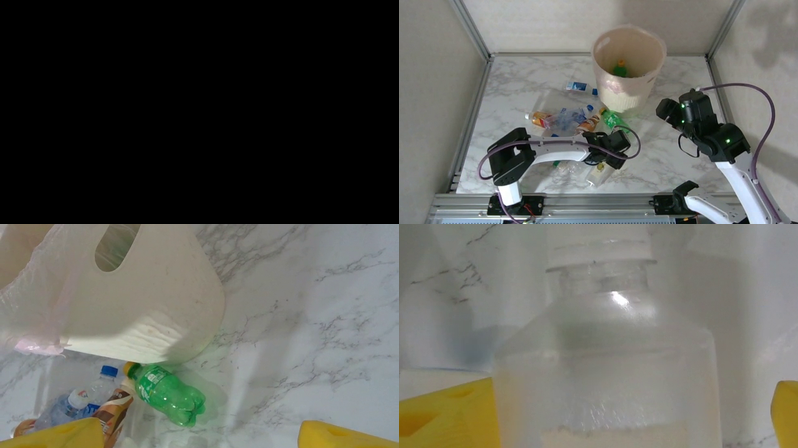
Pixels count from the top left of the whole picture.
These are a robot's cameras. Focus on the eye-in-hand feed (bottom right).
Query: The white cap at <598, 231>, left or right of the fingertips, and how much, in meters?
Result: Left by 0.012 m.
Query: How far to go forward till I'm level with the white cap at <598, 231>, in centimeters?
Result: About 1.3 cm.
